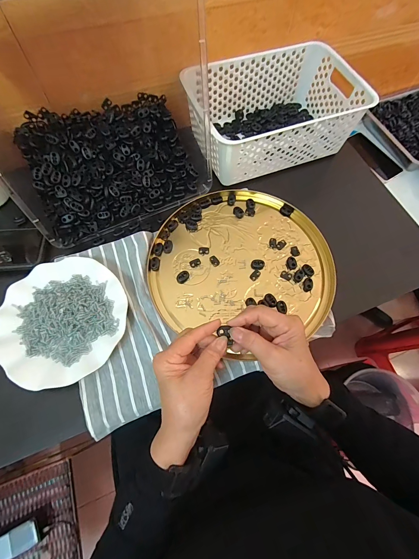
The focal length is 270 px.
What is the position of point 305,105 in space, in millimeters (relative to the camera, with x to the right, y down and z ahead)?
(220, -397, 609)

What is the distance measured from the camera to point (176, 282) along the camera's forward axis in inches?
16.91

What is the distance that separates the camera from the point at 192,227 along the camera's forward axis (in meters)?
0.47

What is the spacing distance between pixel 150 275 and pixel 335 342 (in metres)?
1.01

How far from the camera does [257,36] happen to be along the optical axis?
0.49 metres

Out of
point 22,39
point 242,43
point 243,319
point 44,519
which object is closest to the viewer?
point 243,319

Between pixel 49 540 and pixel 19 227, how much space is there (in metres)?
0.73

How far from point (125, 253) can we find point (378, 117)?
0.76 m

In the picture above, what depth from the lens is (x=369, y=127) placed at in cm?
72.8

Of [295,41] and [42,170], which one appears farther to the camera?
[295,41]

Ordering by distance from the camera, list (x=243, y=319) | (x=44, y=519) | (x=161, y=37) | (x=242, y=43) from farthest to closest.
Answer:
1. (x=44, y=519)
2. (x=242, y=43)
3. (x=161, y=37)
4. (x=243, y=319)

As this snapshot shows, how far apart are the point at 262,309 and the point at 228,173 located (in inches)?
11.26

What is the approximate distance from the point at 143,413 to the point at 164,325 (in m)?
0.12

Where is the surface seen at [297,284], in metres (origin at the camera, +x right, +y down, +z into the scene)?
(0.142, 0.007, 0.432)

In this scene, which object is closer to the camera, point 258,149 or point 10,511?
point 258,149

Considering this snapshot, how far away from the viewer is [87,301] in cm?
39.5

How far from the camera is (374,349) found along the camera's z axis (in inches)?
40.71

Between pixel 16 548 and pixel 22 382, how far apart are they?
1.809ft

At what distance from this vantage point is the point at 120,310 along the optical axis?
1.278 feet

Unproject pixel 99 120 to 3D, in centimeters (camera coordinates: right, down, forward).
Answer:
(-18.5, -26.8, 44.8)

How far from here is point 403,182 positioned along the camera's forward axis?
0.68 metres

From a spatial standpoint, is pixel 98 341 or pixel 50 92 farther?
pixel 50 92

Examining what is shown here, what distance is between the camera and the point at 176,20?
0.42m
